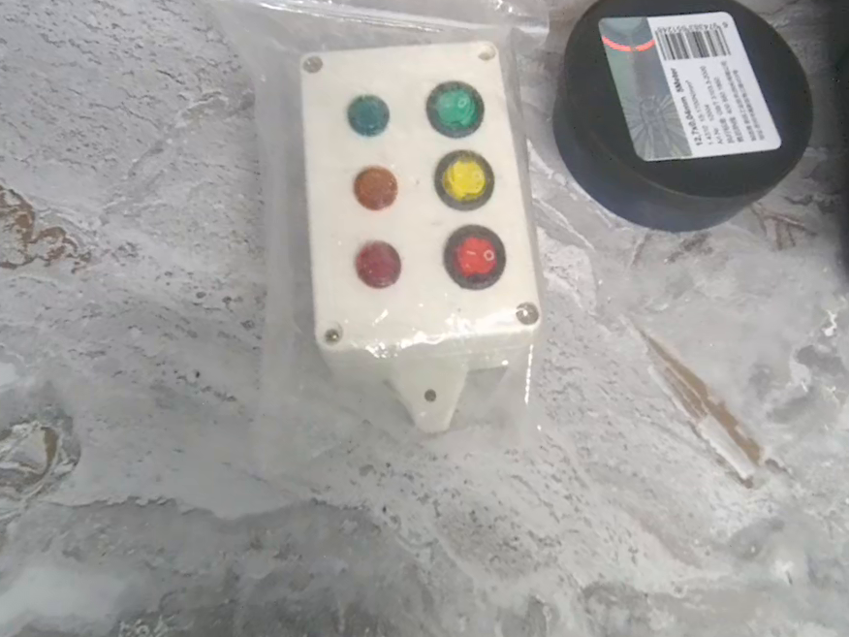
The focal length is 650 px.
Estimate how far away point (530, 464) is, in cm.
18.8
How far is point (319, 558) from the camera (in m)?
0.175
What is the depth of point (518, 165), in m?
0.177
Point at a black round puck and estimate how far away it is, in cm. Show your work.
Position in the image: (686, 97)
Endpoints: (559, 87), (810, 130)
Span in the image = √((810 - 559)² + (130 - 87)²) = 255 px
Real span ≈ 8.2 cm
Depth = focal length × real span / span in the image = 650 × 8.2 / 255 = 20.9 cm
